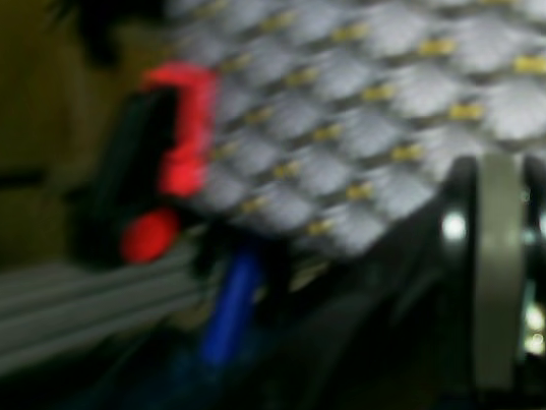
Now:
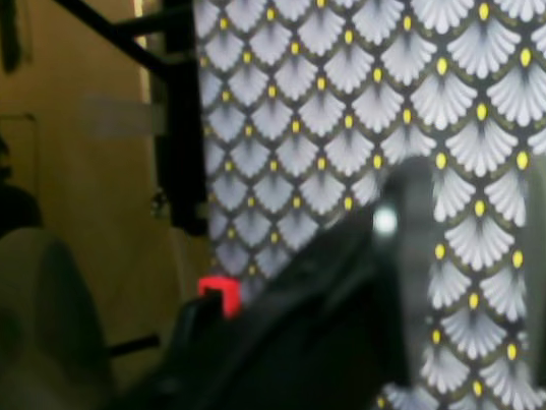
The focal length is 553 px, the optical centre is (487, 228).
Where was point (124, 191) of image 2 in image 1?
out of view
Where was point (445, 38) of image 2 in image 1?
out of view
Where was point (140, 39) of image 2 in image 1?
out of view
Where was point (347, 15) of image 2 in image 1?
out of view
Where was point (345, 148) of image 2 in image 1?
out of view
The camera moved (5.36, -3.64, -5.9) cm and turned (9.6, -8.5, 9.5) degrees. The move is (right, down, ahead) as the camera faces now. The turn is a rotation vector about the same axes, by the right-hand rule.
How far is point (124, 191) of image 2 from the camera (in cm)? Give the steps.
In image 1: out of view, so can't triangulate
Estimated depth ≈ 173.9 cm
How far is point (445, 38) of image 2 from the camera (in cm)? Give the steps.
In image 1: out of view, so can't triangulate
Estimated depth ≈ 23.0 cm
